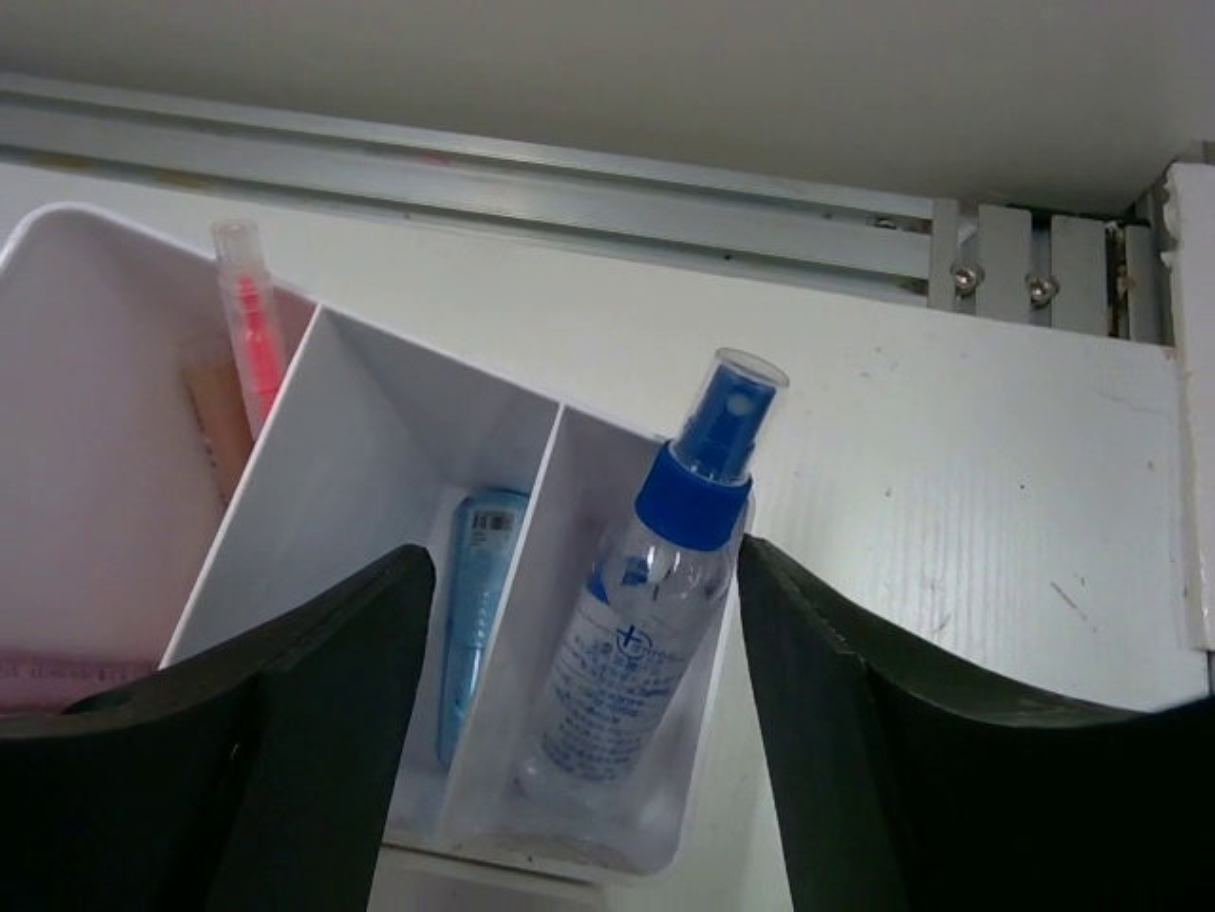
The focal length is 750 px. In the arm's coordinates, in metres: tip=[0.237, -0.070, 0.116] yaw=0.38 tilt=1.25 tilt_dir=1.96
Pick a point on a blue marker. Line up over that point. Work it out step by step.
Blue marker: at (486, 521)
Where the gripper would land: (601, 599)
Error right in the picture ≈ -0.039 m
Error up in the picture ≈ 0.033 m
Picture right, in the arm's axes = (cos(yaw), sin(yaw)) = (cos(0.38), sin(0.38)) = (0.929, 0.371)
Picture up, in the arm's axes = (-sin(yaw), cos(yaw)) = (-0.371, 0.929)
Move = error right × picture right + error up × picture up = -0.039 × (0.929, 0.371) + 0.033 × (-0.371, 0.929) = (-0.048, 0.016) m
New position = tip + move = (0.237, -0.070) + (-0.048, 0.016) = (0.189, -0.054) m
Distance to move = √((-0.048)² + 0.016²) = 0.051 m
Already lined up (within 0.02 m)? 0.051 ≥ 0.02, so no
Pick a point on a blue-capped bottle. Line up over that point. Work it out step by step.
Blue-capped bottle: at (655, 589)
Where the gripper would land: (601, 599)
Error right in the picture ≈ 0.014 m
Error up in the picture ≈ 0.000 m
Picture right, in the arm's axes = (cos(yaw), sin(yaw)) = (cos(0.38), sin(0.38)) = (0.929, 0.371)
Picture up, in the arm's axes = (-sin(yaw), cos(yaw)) = (-0.371, 0.929)
Move = error right × picture right + error up × picture up = 0.014 × (0.929, 0.371) + 0.000 × (-0.371, 0.929) = (0.013, 0.005) m
New position = tip + move = (0.237, -0.070) + (0.013, 0.005) = (0.250, -0.065) m
Distance to move = √(0.013² + 0.005²) = 0.014 m
Already lined up (within 0.02 m)? 0.014 < 0.02, so yes
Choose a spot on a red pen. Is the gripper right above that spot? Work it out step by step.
Red pen: at (247, 285)
Where the gripper would land: (601, 599)
Error right in the picture ≈ -0.062 m
Error up in the picture ≈ 0.049 m
Picture right, in the arm's axes = (cos(yaw), sin(yaw)) = (cos(0.38), sin(0.38)) = (0.929, 0.371)
Picture up, in the arm's axes = (-sin(yaw), cos(yaw)) = (-0.371, 0.929)
Move = error right × picture right + error up × picture up = -0.062 × (0.929, 0.371) + 0.049 × (-0.371, 0.929) = (-0.076, 0.023) m
New position = tip + move = (0.237, -0.070) + (-0.076, 0.023) = (0.161, -0.047) m
Distance to move = √((-0.076)² + 0.023²) = 0.079 m
Lined up (within 0.02 m)? 0.079 ≥ 0.02, so no
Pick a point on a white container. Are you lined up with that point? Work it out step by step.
White container: at (111, 512)
Where the gripper would land: (601, 599)
Error right in the picture ≈ -0.106 m
Error up in the picture ≈ 0.014 m
Picture right, in the arm's axes = (cos(yaw), sin(yaw)) = (cos(0.38), sin(0.38)) = (0.929, 0.371)
Picture up, in the arm's axes = (-sin(yaw), cos(yaw)) = (-0.371, 0.929)
Move = error right × picture right + error up × picture up = -0.106 × (0.929, 0.371) + 0.014 × (-0.371, 0.929) = (-0.104, -0.026) m
New position = tip + move = (0.237, -0.070) + (-0.104, -0.026) = (0.133, -0.096) m
Distance to move = √((-0.104)² + (-0.026)²) = 0.107 m
Lined up (within 0.02 m)? 0.107 ≥ 0.02, so no
